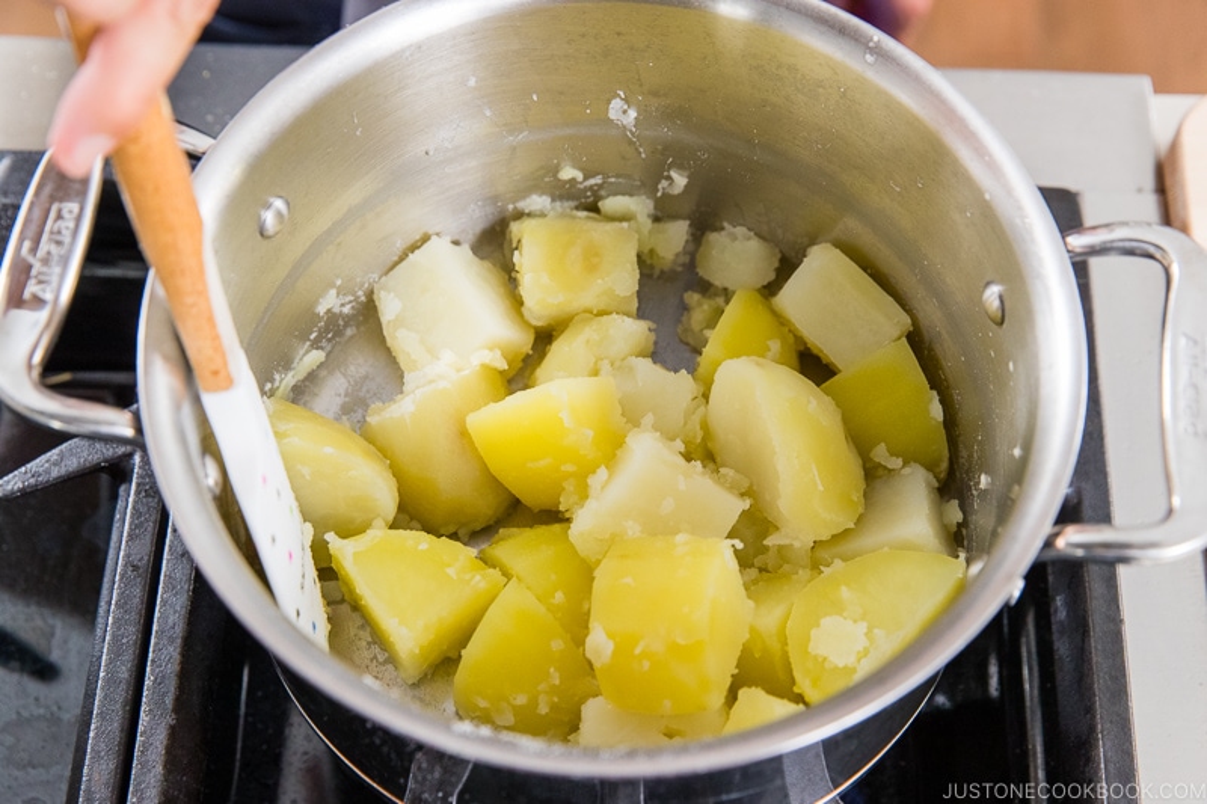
Tip to tip, the boiled potato chunk at (786, 447) measures about 6.1 cm.
The estimated width of the boiled potato chunk at (786, 447) is 3.4 cm.
